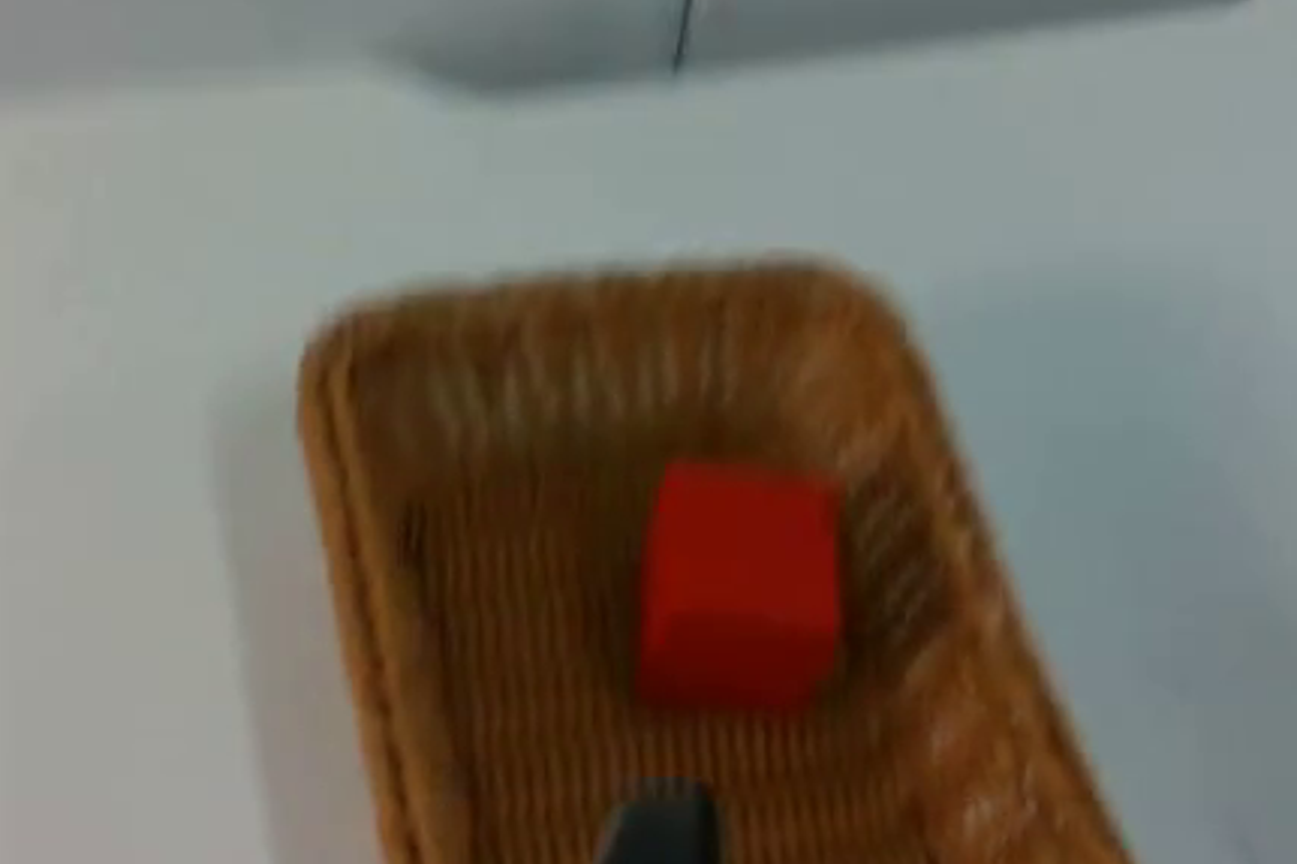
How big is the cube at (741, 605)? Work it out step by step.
True size ≈ 6.7 cm
Edges: (734, 704), (751, 467)
Apparent size = √((751 − 734)² + (704 − 467)²) = 238 px
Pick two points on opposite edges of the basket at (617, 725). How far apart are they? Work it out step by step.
True size ≈ 18.3 cm
Edges: (372, 770), (1029, 651)
Apparent size = √((1029 − 372)² + (770 − 651)²) = 668 px
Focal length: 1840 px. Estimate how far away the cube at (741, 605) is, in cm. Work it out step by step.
Depth = focal length × true size ÷ apparent size = 1840 × 6.7 ÷ 238 = 51.8 cm
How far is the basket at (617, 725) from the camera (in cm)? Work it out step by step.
Depth = focal length × true size ÷ apparent size = 1840 × 18.3 ÷ 668 = 50.4 cm
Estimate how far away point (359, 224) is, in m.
0.65
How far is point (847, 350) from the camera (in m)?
0.58
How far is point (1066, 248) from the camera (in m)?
0.70
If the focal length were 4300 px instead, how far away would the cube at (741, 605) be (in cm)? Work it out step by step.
Depth = focal length × true size ÷ apparent size = 4300 × 6.7 ÷ 238 = 121.1 cm
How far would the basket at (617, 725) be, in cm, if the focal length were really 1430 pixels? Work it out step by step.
Depth = focal length × true size ÷ apparent size = 1430 × 18.3 ÷ 668 = 39.2 cm
